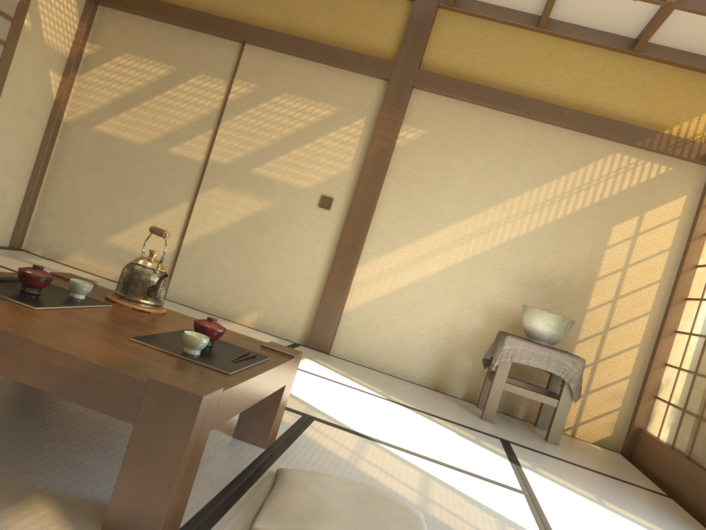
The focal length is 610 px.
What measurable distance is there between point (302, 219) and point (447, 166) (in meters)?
1.23

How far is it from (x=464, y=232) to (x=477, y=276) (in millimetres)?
359

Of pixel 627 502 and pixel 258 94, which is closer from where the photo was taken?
pixel 627 502

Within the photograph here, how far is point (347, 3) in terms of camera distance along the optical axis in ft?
16.4

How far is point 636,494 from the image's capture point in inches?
130

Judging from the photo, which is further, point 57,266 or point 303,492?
point 57,266

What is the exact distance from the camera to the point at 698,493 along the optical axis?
3.38 meters

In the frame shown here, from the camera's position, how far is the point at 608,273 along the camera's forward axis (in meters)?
4.62

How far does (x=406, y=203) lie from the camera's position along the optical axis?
4.86 meters

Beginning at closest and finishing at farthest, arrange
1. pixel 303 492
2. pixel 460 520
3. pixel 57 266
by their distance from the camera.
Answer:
pixel 303 492 < pixel 460 520 < pixel 57 266

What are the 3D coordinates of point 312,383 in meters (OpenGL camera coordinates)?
(-0.23, -0.68, -3.54)

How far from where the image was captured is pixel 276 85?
505cm

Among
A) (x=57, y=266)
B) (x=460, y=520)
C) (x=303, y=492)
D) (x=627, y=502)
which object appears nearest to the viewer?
(x=303, y=492)

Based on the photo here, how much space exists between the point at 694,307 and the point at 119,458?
400 centimetres

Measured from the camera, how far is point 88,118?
17.3ft

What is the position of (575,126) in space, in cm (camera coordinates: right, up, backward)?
(169, 105, -464)

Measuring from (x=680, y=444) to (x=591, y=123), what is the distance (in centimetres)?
234

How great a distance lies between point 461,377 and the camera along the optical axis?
474 cm

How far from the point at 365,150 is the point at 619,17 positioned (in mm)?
2071

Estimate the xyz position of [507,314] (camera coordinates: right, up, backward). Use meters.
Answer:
(1.19, -0.38, -4.71)

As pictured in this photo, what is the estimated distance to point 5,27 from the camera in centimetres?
437

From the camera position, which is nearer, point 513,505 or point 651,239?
point 513,505

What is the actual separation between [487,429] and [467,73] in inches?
108
